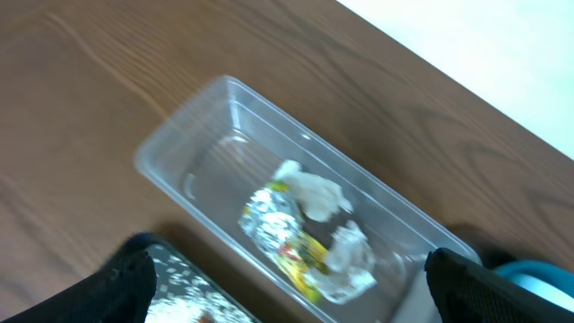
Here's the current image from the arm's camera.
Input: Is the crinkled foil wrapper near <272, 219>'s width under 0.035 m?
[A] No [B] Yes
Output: A
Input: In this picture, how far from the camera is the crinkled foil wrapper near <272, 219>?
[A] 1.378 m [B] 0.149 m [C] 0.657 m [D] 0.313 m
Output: D
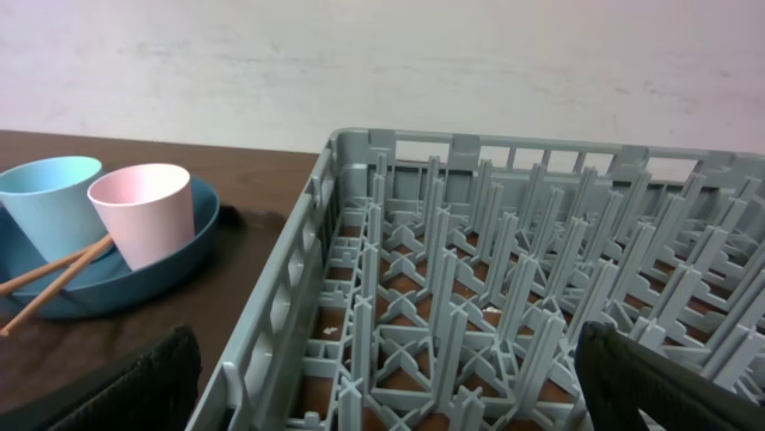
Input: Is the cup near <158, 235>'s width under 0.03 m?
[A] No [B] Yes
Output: A
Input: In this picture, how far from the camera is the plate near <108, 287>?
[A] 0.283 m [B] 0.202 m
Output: A
